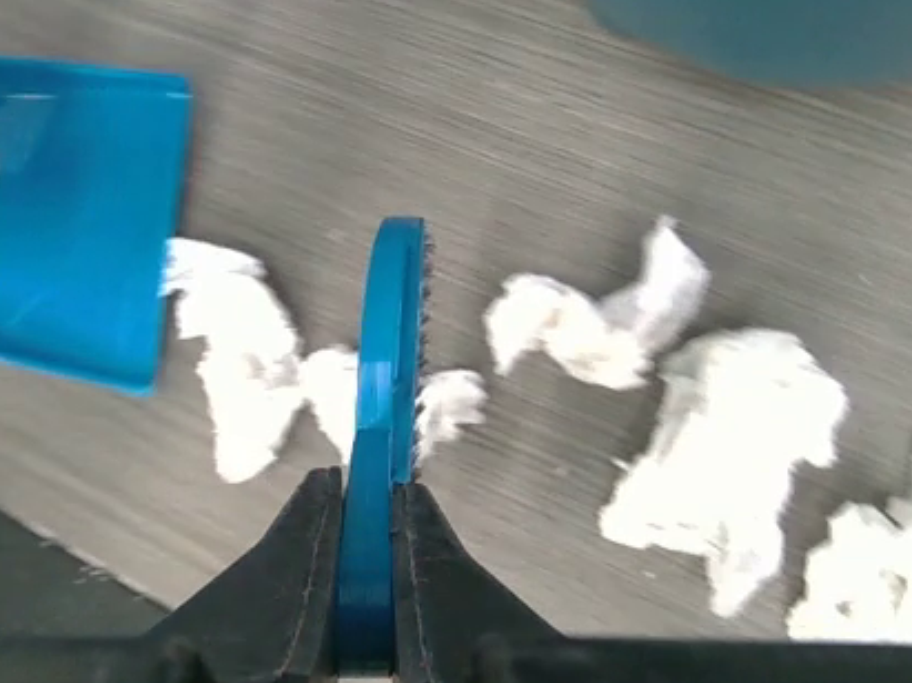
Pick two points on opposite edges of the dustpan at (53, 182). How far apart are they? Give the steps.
Physical size ≈ 12.8 cm
Opposite edges: (13, 363), (80, 64)
Size in pixels = √((80 − 13)² + (363 − 64)²) = 306 px
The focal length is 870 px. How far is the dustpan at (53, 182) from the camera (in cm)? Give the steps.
Depth = focal length × physical size ÷ size in pixels = 870 × 12.8 ÷ 306 = 36.4 cm
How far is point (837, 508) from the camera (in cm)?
30.0
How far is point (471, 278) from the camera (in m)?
0.33
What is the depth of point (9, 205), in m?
0.37
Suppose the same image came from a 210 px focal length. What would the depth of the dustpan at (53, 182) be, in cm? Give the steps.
Depth = focal length × physical size ÷ size in pixels = 210 × 12.8 ÷ 306 = 8.8 cm
